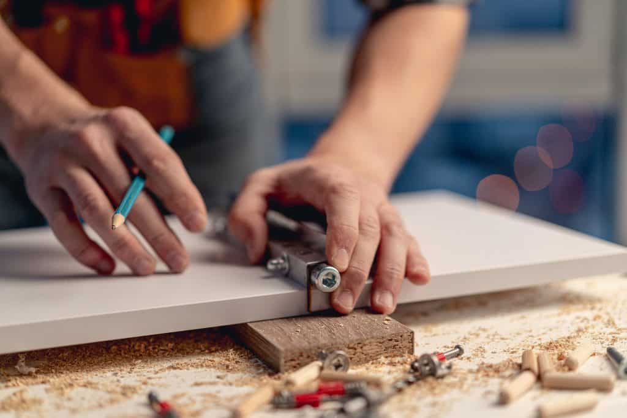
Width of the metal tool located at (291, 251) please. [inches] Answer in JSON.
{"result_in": 1.4}

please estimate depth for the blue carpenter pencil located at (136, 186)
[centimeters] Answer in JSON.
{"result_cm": 64.5}

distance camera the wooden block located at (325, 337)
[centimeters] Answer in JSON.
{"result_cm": 56.9}

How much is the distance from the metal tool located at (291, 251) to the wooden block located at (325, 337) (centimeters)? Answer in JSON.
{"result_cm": 7.8}

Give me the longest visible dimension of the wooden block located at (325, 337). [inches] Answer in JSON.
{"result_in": 3.6}

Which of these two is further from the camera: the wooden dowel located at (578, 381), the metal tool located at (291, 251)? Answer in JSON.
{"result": "metal tool"}

